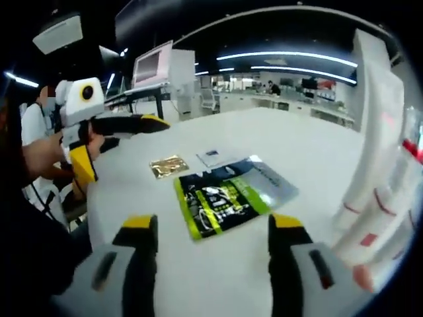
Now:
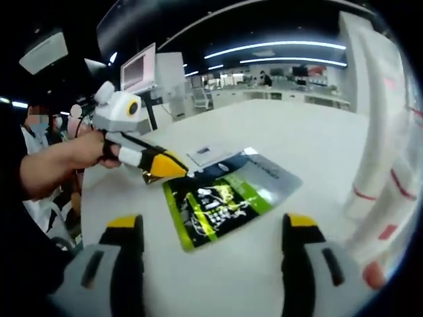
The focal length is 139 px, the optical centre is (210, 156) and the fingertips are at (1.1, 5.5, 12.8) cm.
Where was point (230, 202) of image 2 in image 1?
[235, 202]
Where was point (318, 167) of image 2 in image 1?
[315, 180]
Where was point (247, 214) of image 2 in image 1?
[249, 213]
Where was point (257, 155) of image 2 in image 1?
[261, 163]
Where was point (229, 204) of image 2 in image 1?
[234, 204]
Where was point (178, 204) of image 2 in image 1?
[187, 199]
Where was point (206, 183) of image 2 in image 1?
[214, 183]
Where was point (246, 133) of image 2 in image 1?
[250, 139]
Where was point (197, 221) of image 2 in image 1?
[205, 216]
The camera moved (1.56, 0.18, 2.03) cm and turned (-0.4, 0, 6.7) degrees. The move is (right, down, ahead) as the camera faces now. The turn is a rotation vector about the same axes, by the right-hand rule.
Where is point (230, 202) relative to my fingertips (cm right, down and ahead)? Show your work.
Same point in image 1: (235, 202)
Lens distortion: small
Corrected for the turn = (235, 202) rotated by (0.4, 0, -6.7) degrees = (240, 198)
Disparity in x = 240 - 230 = 10 px
Pixels from centre = 240 - 210 = 30 px
Depth = (focal length · move right - pixels from centre · move ahead) / disparity = (139 · 1.56 - 30 · 2.03) / 10 = (216.84 - 60.9) / 10 = 155.94 / 10 = 15.6 cm
Right of the camera = (x - centre x) · depth / focal length = (230 - 210) · 15.6 / 139 = 2.2 cm
Down from the camera = (y - centre y) · depth / focal length = (202 - 156) · 15.6 / 139 = 5.2 cm
Offset = (right, down, depth) - fingertips = (2.2, 5.2, 15.6) - (1.1, 5.5, 12.8) = (1.1, -0.3, 2.8) cm
Between the fingers? no
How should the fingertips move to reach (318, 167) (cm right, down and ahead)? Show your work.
Same point in image 1: (315, 180)
Lens distortion: too large to triangulate
Depth ≈ 17.3 cm
Right of the camera ≈ 17.2 cm
Down from the camera ≈ 1.7 cm
Offset = (right, down, depth) - fingertips = (17.2, 1.7, 17.3) - (1.1, 5.5, 12.8) = (16.1, -3.8, 4.5) cm
Between the fingers? no
